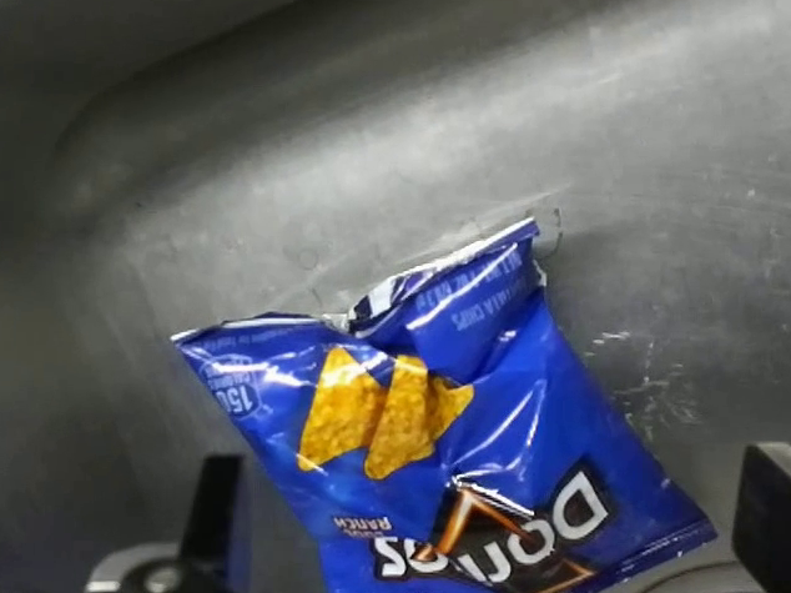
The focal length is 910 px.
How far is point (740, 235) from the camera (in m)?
0.286
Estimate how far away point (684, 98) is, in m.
0.279
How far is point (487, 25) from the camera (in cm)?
28.4
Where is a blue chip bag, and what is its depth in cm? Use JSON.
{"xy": [482, 494], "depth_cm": 27.7}
